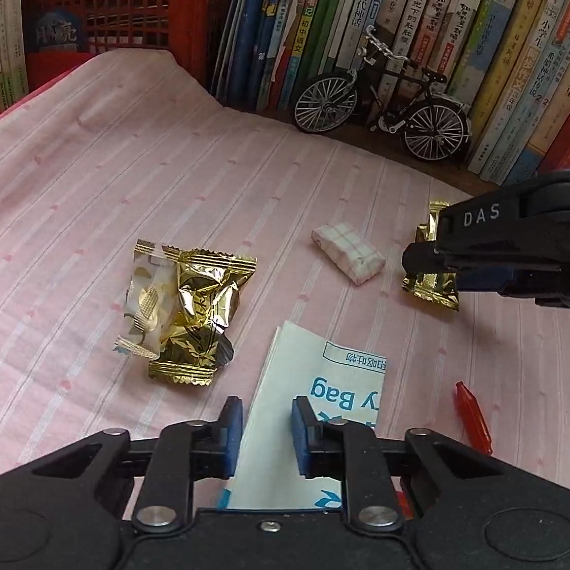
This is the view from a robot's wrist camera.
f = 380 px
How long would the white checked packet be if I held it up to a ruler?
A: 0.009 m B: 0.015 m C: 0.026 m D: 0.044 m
D
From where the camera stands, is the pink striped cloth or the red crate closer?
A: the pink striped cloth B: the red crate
A
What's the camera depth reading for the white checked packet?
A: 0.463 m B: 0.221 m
B
